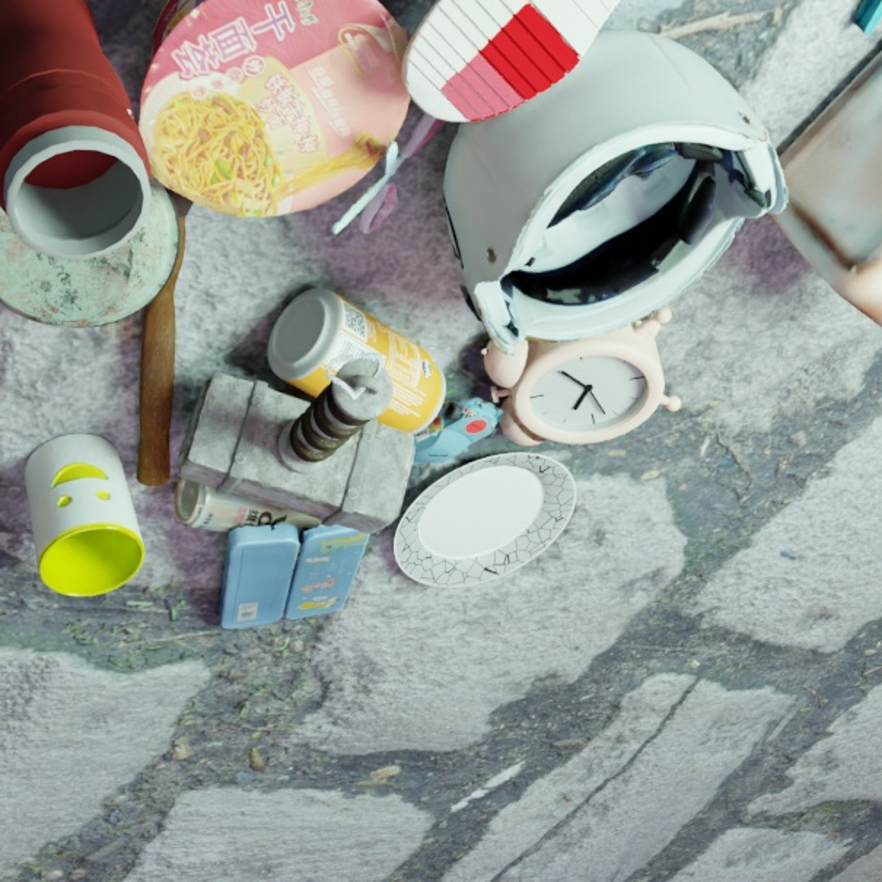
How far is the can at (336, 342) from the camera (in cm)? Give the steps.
Edges: (277, 317), (438, 415)
Actual size ≈ 15.2 cm
Size in pixels = √((438 - 277)² + (415 - 317)²) = 188 px
Focal length ≈ 1340 px
Depth = focal length × actual size / size in pixels = 1340 × 15.2 / 188 = 108.3 cm
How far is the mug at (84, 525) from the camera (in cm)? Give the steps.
Edges: (72, 433), (97, 596)
Actual size ≈ 13.2 cm
Size in pixels = √((97 - 72)² + (596 - 433)²) = 165 px
Depth = focal length × actual size / size in pixels = 1340 × 13.2 / 165 = 107.2 cm
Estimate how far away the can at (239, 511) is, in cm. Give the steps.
Edges: (176, 484), (316, 525)
Actual size ≈ 12.8 cm
Size in pixels = √((316 - 176)² + (525 - 484)²) = 146 px
Depth = focal length × actual size / size in pixels = 1340 × 12.8 / 146 = 117.5 cm
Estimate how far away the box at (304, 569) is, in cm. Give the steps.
Edges: (224, 571), (357, 571)
Actual size ≈ 12.2 cm
Size in pixels = 357 - 224 = 133 px
Depth = focal length × actual size / size in pixels = 1340 × 12.2 / 133 = 122.9 cm
